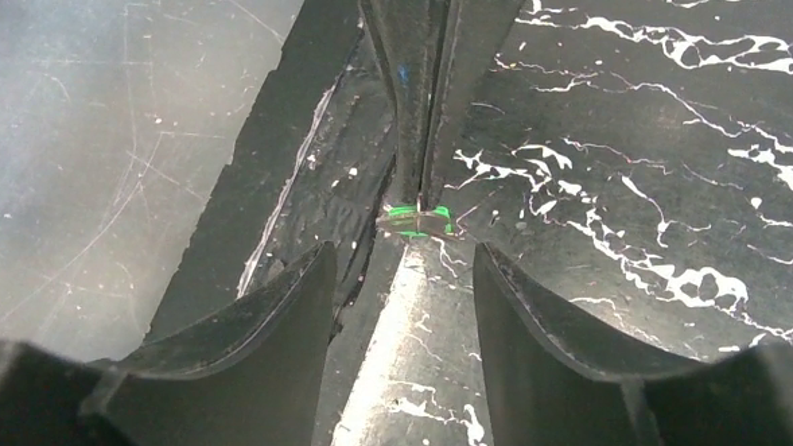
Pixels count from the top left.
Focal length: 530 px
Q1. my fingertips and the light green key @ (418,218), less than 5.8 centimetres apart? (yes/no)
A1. Yes.

